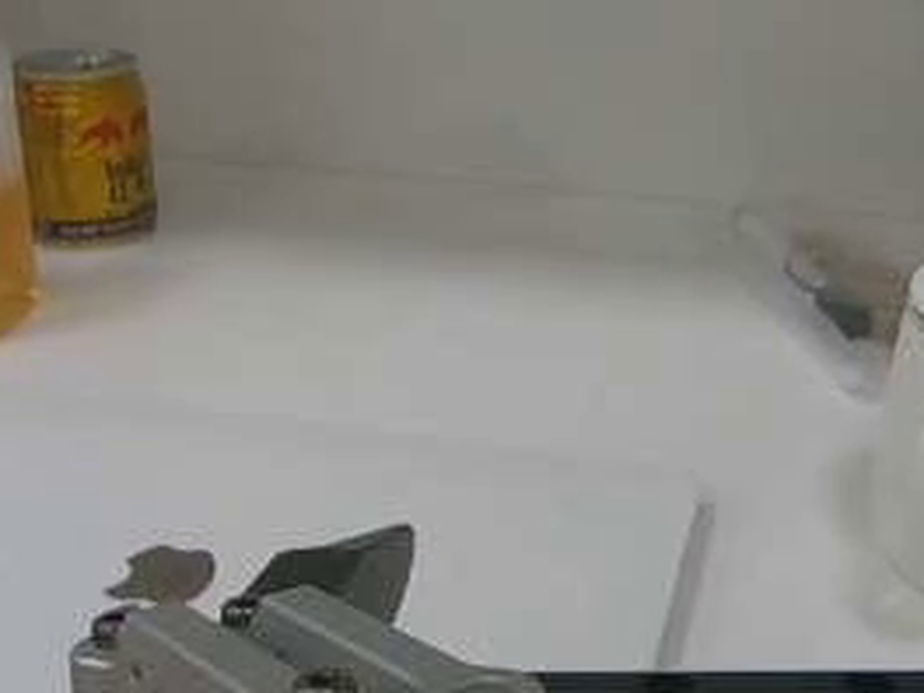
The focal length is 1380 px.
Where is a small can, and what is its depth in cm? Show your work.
Pixel: (82, 96)
Endpoints: (78, 51), (94, 240)
Size in pixels = √((94 - 78)² + (240 - 51)²) = 190 px
Physical size ≈ 9.4 cm
Distance from the camera = focal length · physical size / size in pixels = 1380 · 9.4 / 190 = 68.3 cm
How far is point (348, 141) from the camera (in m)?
0.816
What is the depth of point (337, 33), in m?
0.793
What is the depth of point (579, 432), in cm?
54.6
